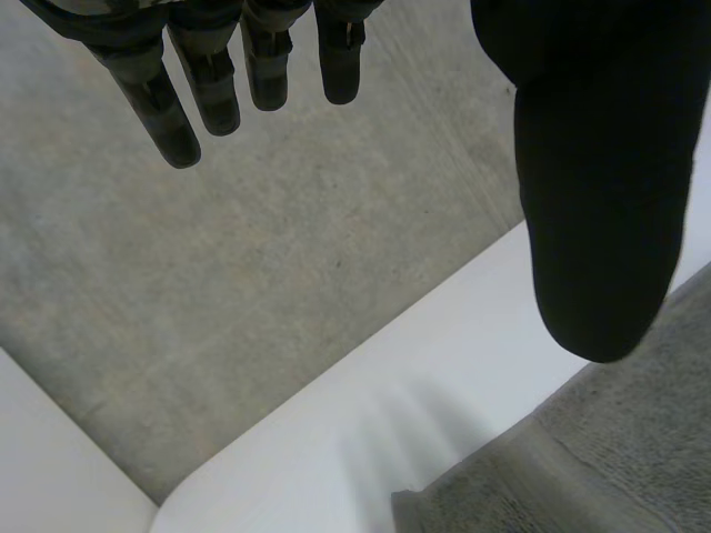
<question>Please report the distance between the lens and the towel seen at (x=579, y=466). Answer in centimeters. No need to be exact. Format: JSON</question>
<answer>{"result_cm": 23}</answer>
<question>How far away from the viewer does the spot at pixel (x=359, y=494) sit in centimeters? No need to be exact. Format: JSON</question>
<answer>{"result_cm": 31}</answer>
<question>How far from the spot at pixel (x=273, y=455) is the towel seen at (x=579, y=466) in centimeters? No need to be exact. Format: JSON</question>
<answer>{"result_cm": 31}</answer>
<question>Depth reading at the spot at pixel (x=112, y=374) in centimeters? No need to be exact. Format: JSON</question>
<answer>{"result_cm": 52}</answer>
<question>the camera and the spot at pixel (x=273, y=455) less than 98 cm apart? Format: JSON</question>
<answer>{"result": true}</answer>
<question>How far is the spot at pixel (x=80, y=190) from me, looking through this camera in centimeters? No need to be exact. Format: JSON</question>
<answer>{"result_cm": 49}</answer>
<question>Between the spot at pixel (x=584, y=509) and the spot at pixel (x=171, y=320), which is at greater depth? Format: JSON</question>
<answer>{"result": "spot at pixel (x=171, y=320)"}</answer>
